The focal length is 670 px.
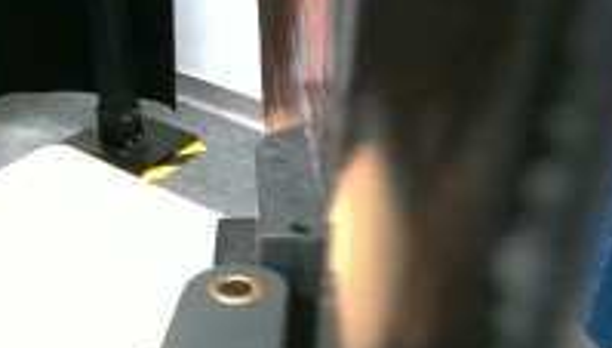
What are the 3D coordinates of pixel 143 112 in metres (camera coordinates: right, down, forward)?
(-0.500, -0.189, 2.015)

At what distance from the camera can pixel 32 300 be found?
543mm

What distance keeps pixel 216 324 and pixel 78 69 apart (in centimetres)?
190.2

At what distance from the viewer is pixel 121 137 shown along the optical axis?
1833 mm

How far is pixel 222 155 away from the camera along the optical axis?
188.6 cm

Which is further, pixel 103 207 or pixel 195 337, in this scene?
pixel 103 207

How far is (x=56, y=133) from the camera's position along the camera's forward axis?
6.129 ft

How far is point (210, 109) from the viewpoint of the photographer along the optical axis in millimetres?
2101

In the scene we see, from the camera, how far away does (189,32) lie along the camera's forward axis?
197.1 cm

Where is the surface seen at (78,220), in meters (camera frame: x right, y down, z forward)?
(-0.220, 0.044, 0.634)

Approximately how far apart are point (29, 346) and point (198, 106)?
165.7 centimetres

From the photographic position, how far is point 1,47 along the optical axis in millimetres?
1689

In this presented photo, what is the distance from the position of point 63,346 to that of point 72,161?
269 mm

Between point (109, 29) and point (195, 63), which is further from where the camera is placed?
point (195, 63)

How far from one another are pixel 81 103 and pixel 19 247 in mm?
1512

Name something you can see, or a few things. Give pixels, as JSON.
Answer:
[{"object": "book", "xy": [490, 78]}]

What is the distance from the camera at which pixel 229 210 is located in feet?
5.504

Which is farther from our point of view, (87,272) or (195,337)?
(87,272)
